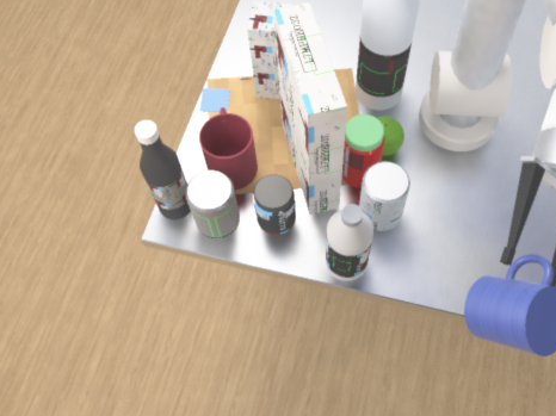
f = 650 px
Report the depth value at the box at pixel column 310, row 106.
Approx. 33.4 inches
What depth does the camera see the can at pixel column 212, row 204 at?
Approx. 39.5 inches
Give me the range from the camera to point column 335, row 57.
Approx. 49.6 inches
Along the viewing direction, how far away is the mug at pixel column 229, row 142?
Approx. 45.4 inches
Measure the straight-line distance from point column 241, row 144 to the box at pixel column 310, row 106.
Approx. 12.8 inches
